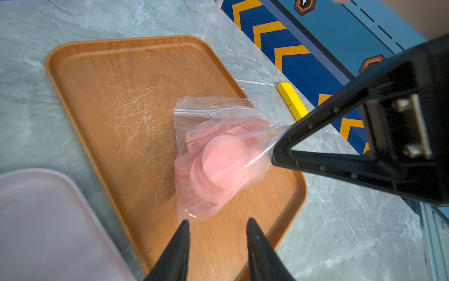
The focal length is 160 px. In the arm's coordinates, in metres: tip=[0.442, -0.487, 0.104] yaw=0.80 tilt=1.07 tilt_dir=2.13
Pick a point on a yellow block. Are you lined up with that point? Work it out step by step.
Yellow block: at (292, 101)
Going straight down, the gripper lands at: (188, 232)
Offset right in the image ≈ 0.183 m
Offset up in the image ≈ 0.214 m
Image right, in the arm's axes = (cos(yaw), sin(yaw)) = (cos(0.80), sin(0.80)) = (0.697, 0.717)
Image up, in the arm's axes = (-sin(yaw), cos(yaw)) = (-0.717, 0.697)
Move = offset right × image right + offset up × image up = 0.183 × (0.697, 0.717) + 0.214 × (-0.717, 0.697) = (-0.026, 0.280) m
Target = tip + move = (0.442, -0.487) + (-0.026, 0.280) = (0.416, -0.207) m
Distance to move = √((-0.026)² + 0.280²) = 0.281 m
Lined up (within 0.02 m)? 0.281 ≥ 0.02, so no
